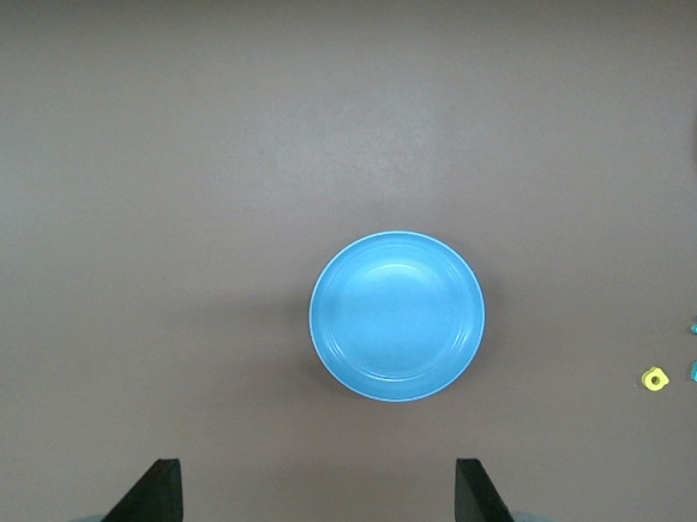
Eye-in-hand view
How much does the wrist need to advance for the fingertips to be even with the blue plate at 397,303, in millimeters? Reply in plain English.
For the fingertips to be even with the blue plate at 397,303, the arm must advance 382mm.
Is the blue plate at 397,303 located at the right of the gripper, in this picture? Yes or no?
yes
